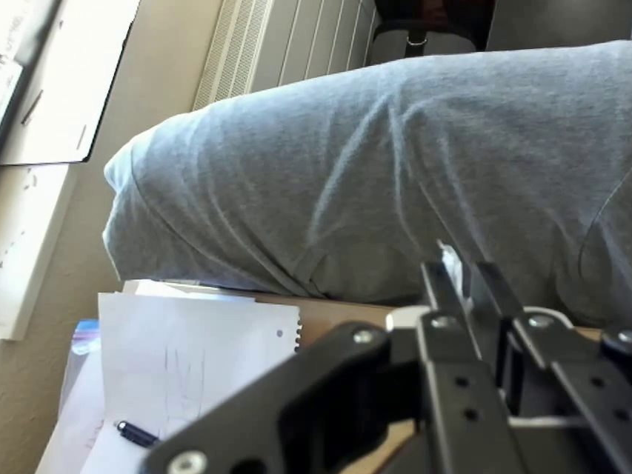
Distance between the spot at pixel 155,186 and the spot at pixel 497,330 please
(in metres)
0.381 m
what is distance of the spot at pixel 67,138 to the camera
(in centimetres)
75.5 cm
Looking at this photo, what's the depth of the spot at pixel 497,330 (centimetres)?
13.4 cm
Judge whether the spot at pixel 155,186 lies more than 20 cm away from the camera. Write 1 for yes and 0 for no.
1
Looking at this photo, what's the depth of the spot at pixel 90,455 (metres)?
0.560 m
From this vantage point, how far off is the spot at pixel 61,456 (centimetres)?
58.6 cm
